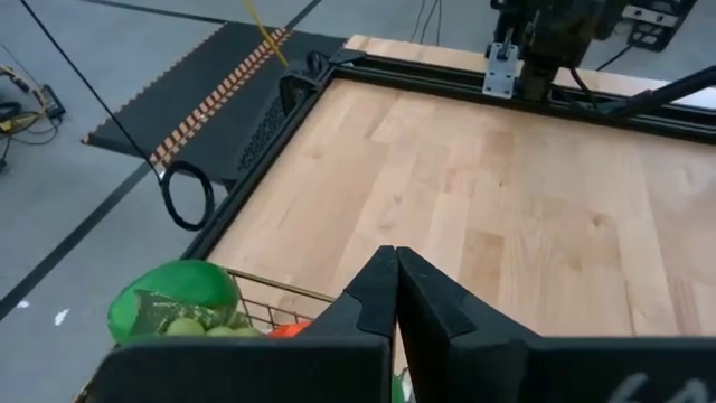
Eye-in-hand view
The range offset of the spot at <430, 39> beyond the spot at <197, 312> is 2.36 meters.
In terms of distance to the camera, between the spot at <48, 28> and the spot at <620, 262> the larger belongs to the spot at <48, 28>.
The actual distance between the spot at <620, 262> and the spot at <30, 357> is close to 1.68 meters.
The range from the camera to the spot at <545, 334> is 0.38 meters.
